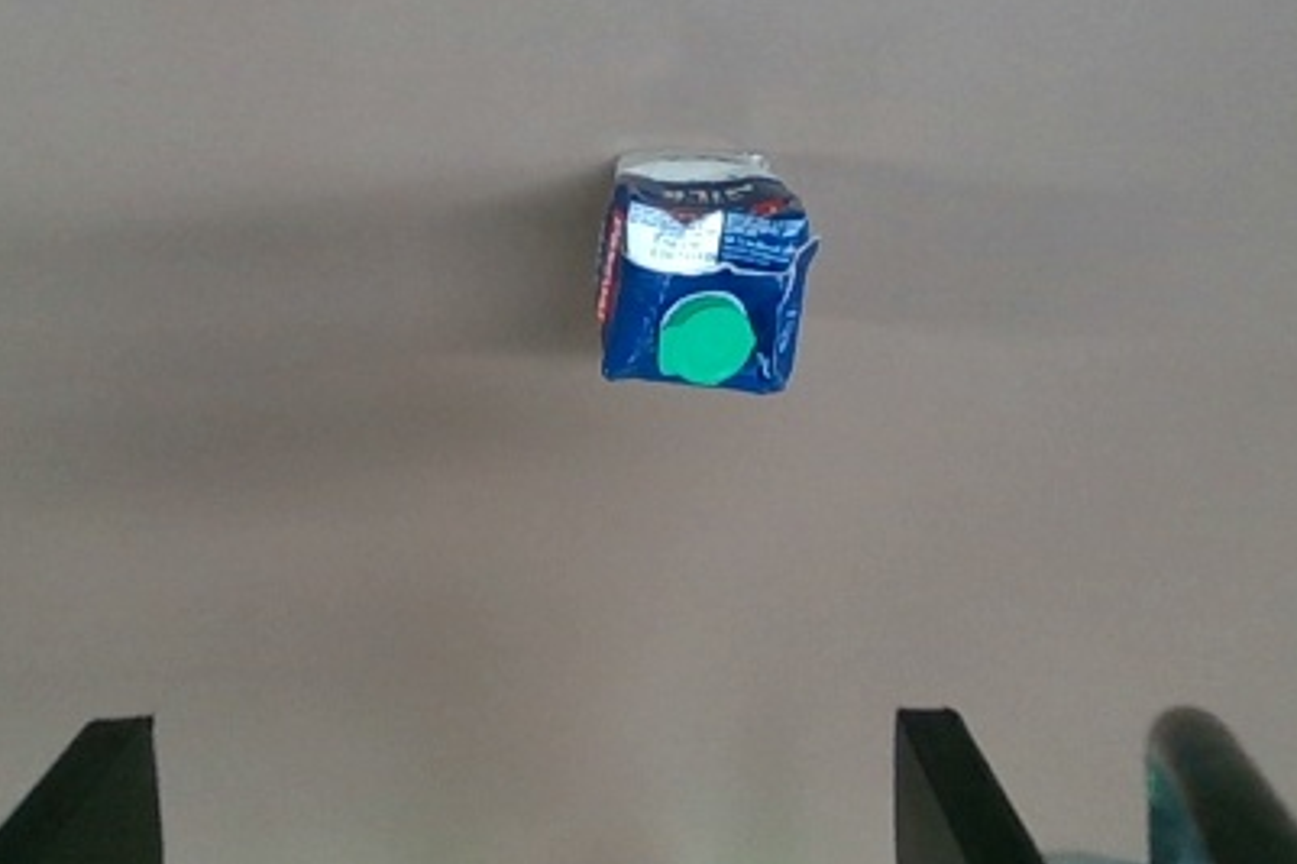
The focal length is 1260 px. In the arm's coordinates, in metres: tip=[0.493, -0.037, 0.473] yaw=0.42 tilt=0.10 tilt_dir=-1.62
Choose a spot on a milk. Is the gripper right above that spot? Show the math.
Milk: at (700, 279)
Where the gripper would land: (607, 276)
Error right in the picture: about 0.032 m
Error up in the picture: about 0.001 m
Picture right, in the arm's axes = (cos(yaw), sin(yaw)) = (cos(0.42), sin(0.42)) = (0.913, 0.408)
Picture up, in the arm's axes = (-sin(yaw), cos(yaw)) = (-0.408, 0.913)
Move = error right * picture right + error up * picture up = 0.032 * (0.913, 0.408) + 0.001 * (-0.408, 0.913) = (0.029, 0.014) m
Target = tip + move = (0.493, -0.037) + (0.029, 0.014) = (0.522, -0.023) m
Length of the move = sqrt(0.029^2 + 0.014^2) = 0.032 m
Lined up (within 0.02 m)? 0.032 >= 0.02, so no
